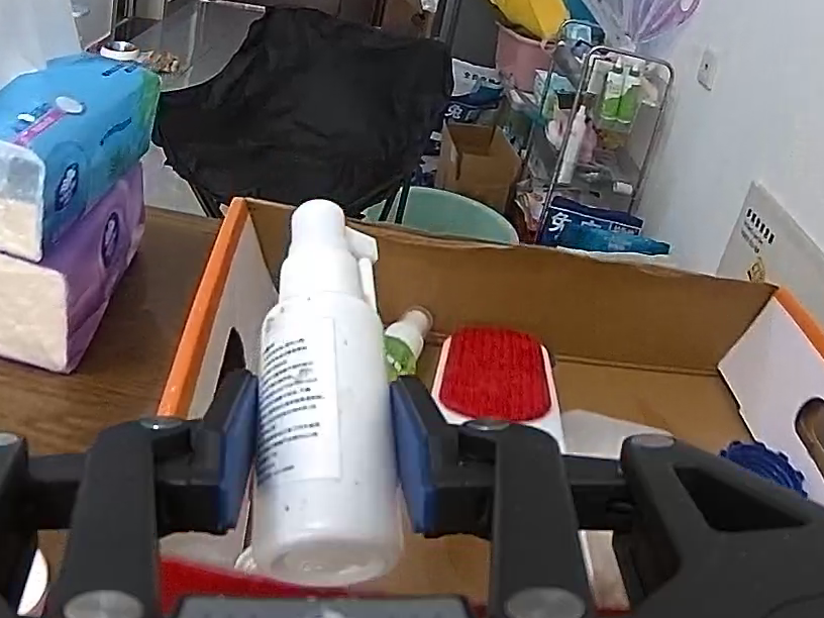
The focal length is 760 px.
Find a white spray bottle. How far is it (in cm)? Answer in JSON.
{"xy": [328, 527], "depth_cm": 11.5}
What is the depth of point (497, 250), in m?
0.392
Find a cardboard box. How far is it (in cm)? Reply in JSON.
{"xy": [704, 358], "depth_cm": 42.0}
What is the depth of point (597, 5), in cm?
206.6
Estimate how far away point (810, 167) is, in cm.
115.1
